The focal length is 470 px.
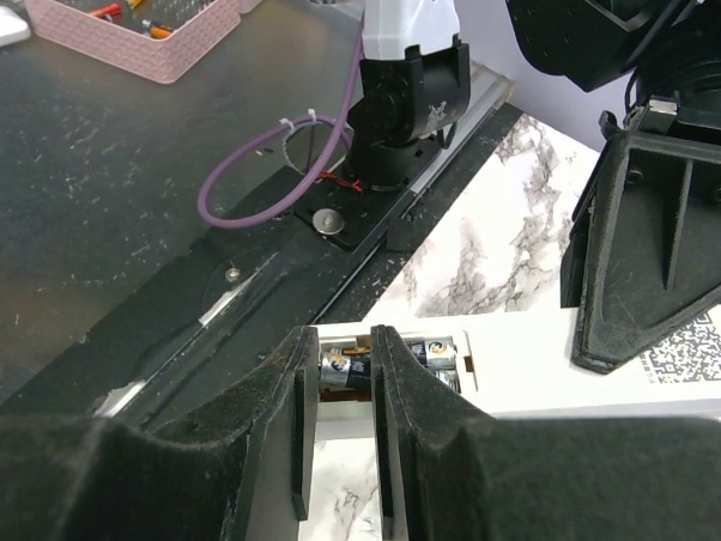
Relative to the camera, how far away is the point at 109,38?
493mm

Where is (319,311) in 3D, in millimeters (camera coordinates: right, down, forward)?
(-34, 34, 393)

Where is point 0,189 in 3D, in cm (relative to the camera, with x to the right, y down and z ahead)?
(-31.0, -7.0, 40.4)

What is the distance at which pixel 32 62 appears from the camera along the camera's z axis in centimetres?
50.2

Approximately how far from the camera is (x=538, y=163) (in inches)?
21.88

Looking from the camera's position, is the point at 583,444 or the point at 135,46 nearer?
the point at 583,444

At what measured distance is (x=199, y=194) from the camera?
421 mm

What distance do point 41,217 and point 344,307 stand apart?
266mm

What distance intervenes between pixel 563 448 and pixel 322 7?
748mm

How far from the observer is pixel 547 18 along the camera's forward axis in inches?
9.80

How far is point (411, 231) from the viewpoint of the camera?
46.2 cm

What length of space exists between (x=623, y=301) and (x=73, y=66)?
1.909 ft

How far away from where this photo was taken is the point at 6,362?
32.3cm

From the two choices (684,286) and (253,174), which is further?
(253,174)

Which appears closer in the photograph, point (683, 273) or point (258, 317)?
point (683, 273)

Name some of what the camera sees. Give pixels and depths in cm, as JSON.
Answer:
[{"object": "battery", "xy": [344, 369], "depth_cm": 14.9}]

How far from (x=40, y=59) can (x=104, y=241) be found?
26.8cm

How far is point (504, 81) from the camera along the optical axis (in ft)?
2.115
